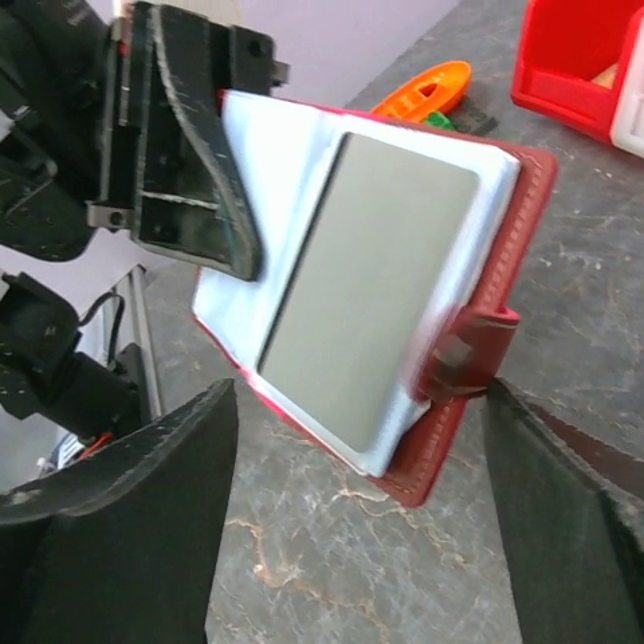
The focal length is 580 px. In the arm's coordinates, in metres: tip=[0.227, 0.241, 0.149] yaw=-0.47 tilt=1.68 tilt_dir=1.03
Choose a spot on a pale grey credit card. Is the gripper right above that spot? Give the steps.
Pale grey credit card: pixel (399, 195)
Going straight down, the gripper lands at: (403, 433)
Gap right in the picture ~ 0.023 m
Gap up in the picture ~ 0.051 m
Picture right, in the arm's axes = (cos(yaw), sin(yaw)) = (cos(-0.47), sin(-0.47)) = (0.892, -0.453)
Picture up, in the arm's axes = (-sin(yaw), cos(yaw)) = (0.453, 0.892)
Move = gap right * picture right + gap up * picture up = 0.023 * (0.892, -0.453) + 0.051 * (0.453, 0.892) = (0.044, 0.035) m
Target = tip + move = (0.227, 0.241) + (0.044, 0.035) = (0.271, 0.276) m
Distance to move = sqrt(0.044**2 + 0.035**2) = 0.056 m
Lined up (within 0.02 m)? 0.056 >= 0.02, so no
